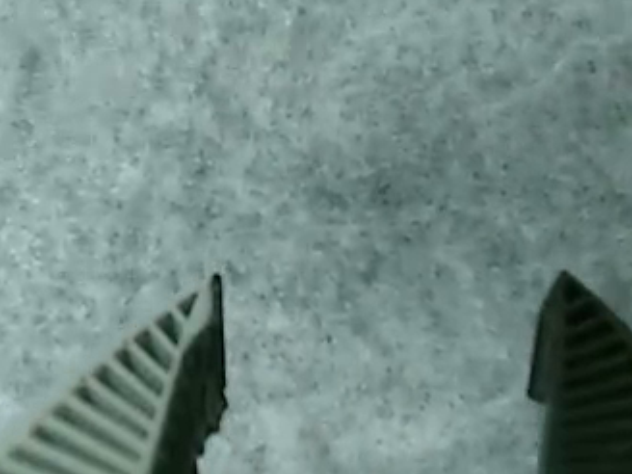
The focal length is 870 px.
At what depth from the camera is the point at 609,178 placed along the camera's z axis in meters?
0.170

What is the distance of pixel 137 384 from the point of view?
0.348 feet

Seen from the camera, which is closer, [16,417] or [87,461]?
[87,461]

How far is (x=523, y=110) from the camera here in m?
0.167

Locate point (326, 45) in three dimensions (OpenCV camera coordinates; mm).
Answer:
(2, -37, 164)

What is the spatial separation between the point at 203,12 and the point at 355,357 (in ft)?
0.240

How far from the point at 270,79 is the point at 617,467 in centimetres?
10.0

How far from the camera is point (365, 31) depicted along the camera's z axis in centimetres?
16.4

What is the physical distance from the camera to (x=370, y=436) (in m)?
0.176

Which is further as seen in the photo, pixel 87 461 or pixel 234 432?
pixel 234 432

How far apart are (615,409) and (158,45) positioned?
0.106 meters

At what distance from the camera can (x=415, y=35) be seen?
16.4cm

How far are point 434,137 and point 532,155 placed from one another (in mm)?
20

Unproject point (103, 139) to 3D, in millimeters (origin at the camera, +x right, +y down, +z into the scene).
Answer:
(-41, -19, 167)

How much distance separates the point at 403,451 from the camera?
6.93 inches

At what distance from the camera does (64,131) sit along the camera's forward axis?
166 millimetres

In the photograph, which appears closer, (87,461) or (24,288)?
(87,461)

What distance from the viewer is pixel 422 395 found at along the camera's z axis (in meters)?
0.175

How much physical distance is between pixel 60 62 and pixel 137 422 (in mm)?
88

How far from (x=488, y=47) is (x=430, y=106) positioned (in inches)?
0.62

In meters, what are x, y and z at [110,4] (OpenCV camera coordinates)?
(-0.038, -0.044, 0.162)
